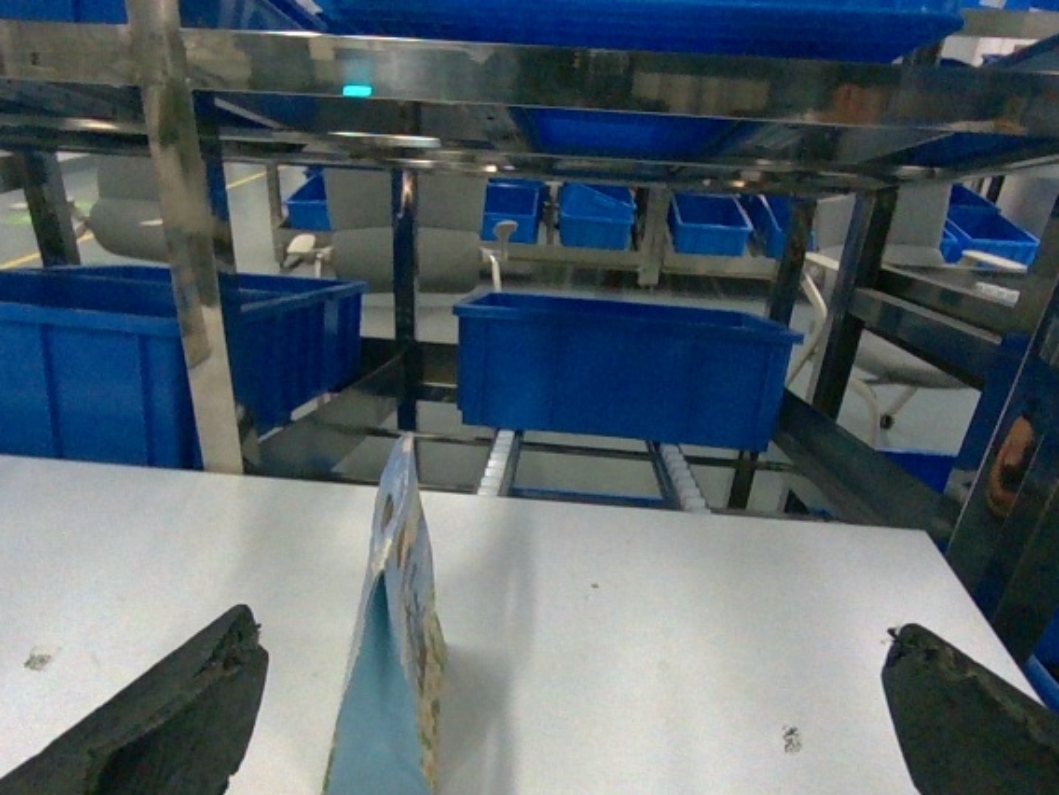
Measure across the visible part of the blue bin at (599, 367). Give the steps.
True size ≈ 43.1 cm
Endpoints: (458, 355), (782, 384)
Size in pixels = √((782 − 458)² + (384 − 355)²) = 325 px
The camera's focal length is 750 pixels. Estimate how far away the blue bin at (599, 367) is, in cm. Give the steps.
Depth = focal length × true size ÷ size in pixels = 750 × 43.1 ÷ 325 = 99.5 cm
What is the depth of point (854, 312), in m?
1.103
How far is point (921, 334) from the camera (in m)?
0.918
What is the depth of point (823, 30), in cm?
46.8
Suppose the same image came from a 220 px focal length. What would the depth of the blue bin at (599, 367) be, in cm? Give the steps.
Depth = focal length × true size ÷ size in pixels = 220 × 43.1 ÷ 325 = 29.2 cm
